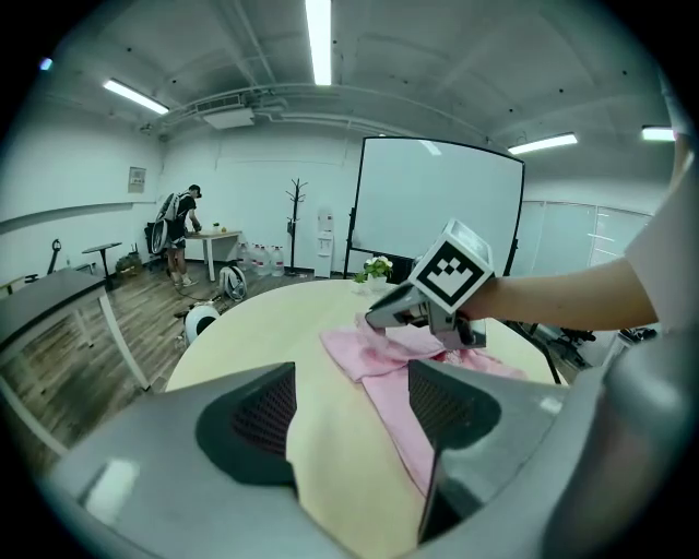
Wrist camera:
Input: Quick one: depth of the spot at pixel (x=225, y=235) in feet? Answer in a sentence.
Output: That's 7.9 ft.
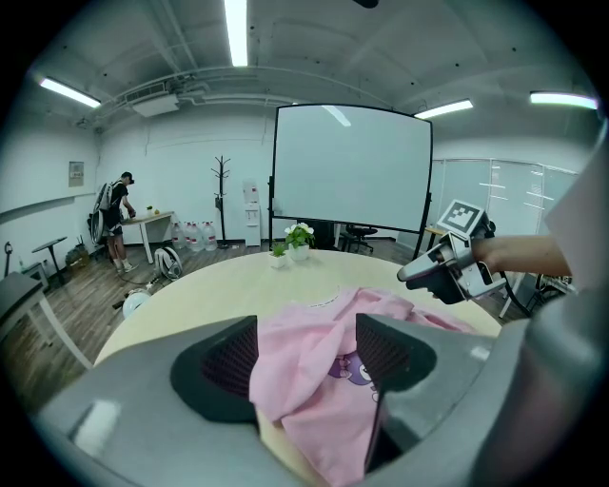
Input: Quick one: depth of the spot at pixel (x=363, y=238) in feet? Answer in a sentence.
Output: That's 10.7 ft.
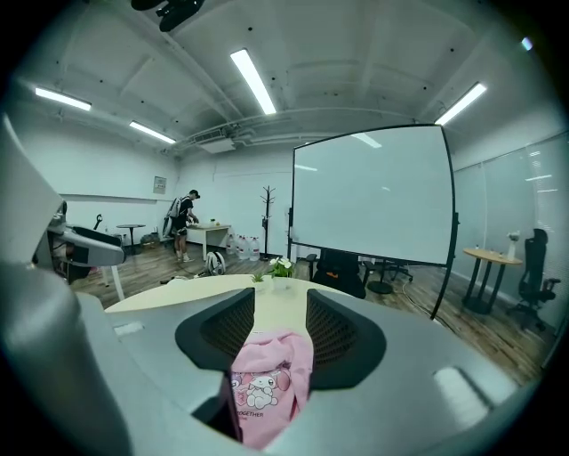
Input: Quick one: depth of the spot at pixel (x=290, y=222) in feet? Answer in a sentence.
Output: That's 4.0 ft.
